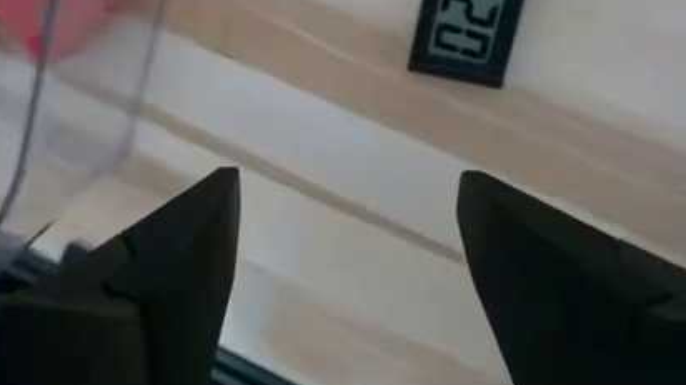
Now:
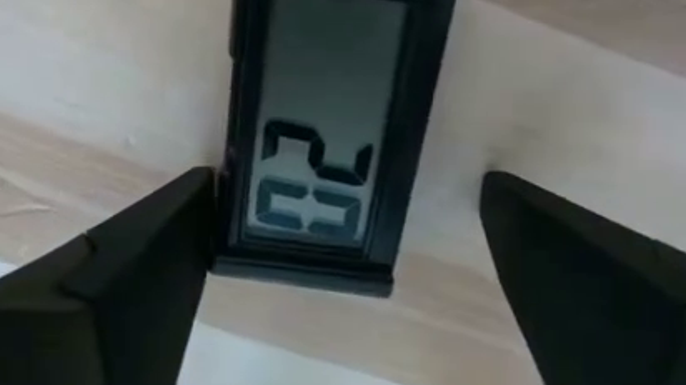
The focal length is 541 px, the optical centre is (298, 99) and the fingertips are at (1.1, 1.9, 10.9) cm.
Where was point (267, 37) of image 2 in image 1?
out of view
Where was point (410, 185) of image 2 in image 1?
[517, 29]
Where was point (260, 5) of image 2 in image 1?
out of view
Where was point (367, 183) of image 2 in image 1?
[493, 27]
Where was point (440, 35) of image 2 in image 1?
out of view
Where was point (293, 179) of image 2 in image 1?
[455, 23]
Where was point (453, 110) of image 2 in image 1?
out of view
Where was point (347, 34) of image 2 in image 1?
out of view
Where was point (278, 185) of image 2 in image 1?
[447, 26]
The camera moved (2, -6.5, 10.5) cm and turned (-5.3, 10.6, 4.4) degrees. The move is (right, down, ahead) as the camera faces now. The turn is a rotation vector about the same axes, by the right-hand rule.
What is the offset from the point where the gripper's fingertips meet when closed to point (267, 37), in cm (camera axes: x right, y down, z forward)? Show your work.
In image 1: out of view, so can't triangulate
Depth ~ 9.1 cm
Right of the camera = (x - centre x) * depth / focal length = (267 - 298) * 9.1 / 541 = -0.5 cm
Down from the camera = (y - centre y) * depth / focal length = (37 - 99) * 9.1 / 541 = -1.0 cm
From the fingertips = (right, down, depth) - fingertips = (-0.5, -1.0, 9.1) - (1.1, 1.9, 10.9) = (-1.6, -2.9, -1.8) cm
Between the fingers? no
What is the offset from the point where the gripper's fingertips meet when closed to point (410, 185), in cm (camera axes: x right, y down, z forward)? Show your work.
In image 1: (517, 29)
Lens distortion: small
With the camera's turn undone = (517, 29) rotated by (5.3, -10.6, -4.4) degrees = (403, -30)
Parallax in y = -30 - 185 = -215 px
Pixels from centre = -30 - 99 = -129 px
Depth = (focal length * move down - pixels from centre * move ahead) / parallax = (541 * (-6.5) - (-129) * 10.5) / (-215) = (-3516.5 - (-1354.5)) / (-215) = -2162 / (-215) = 10.1 cm
Right of the camera = (x - centre x) * depth / focal length = (410 - 298) * 10.1 / 541 = 2.1 cm
Down from the camera = (y - centre y) * depth / focal length = (185 - 99) * 10.1 / 541 = 1.6 cm
From the fingertips = (right, down, depth) - fingertips = (2.1, 1.6, 10.1) - (1.1, 1.9, 10.9) = (1.0, -0.3, -0.8) cm
Between the fingers? yes
